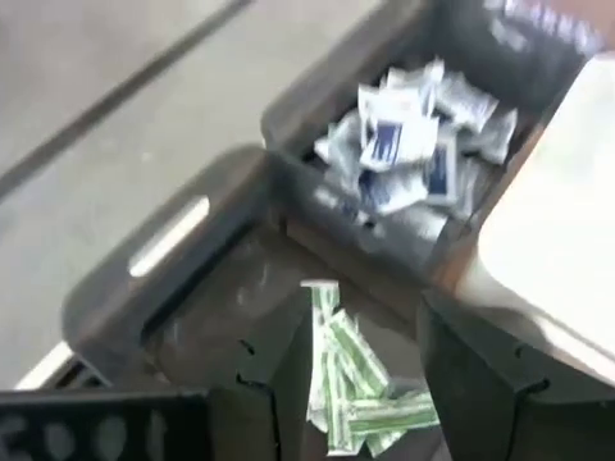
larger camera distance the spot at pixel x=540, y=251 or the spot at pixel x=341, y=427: the spot at pixel x=540, y=251
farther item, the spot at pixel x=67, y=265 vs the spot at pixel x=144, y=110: the spot at pixel x=144, y=110
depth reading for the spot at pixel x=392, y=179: 1ft
